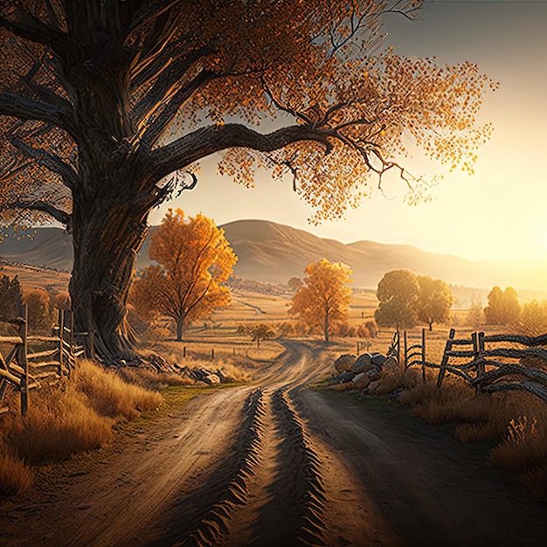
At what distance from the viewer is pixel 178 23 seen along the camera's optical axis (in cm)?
1319

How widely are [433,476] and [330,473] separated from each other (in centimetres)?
157

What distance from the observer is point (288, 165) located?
1551cm

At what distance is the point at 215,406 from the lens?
13.4 m

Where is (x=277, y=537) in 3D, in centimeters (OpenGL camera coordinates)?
(4, -270, -436)

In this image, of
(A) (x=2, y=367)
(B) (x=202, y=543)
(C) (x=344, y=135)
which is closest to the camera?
(B) (x=202, y=543)

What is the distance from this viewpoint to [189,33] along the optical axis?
1376 cm

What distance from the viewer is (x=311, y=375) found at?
30641 mm

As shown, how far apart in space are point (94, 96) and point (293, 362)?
101 ft

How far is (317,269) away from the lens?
58.1 meters

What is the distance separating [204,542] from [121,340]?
1366 centimetres

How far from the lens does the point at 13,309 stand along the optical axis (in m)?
44.5

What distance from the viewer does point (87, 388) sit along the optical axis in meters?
11.3

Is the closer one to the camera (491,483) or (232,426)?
(491,483)

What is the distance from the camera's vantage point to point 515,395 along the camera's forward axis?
982 cm

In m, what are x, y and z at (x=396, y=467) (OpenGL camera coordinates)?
(1.99, -3.15, -6.90)

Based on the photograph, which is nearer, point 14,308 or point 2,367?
point 2,367

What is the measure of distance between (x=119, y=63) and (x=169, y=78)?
244cm

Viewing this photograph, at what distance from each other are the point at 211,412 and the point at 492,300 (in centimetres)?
7916

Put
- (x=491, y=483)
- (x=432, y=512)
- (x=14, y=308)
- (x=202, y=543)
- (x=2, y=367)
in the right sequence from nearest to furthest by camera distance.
(x=202, y=543) → (x=432, y=512) → (x=491, y=483) → (x=2, y=367) → (x=14, y=308)

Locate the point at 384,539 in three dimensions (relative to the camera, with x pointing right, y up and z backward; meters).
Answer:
(1.16, -2.77, -4.43)

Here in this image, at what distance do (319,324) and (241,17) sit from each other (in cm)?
4934

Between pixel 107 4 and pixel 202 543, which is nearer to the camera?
pixel 202 543
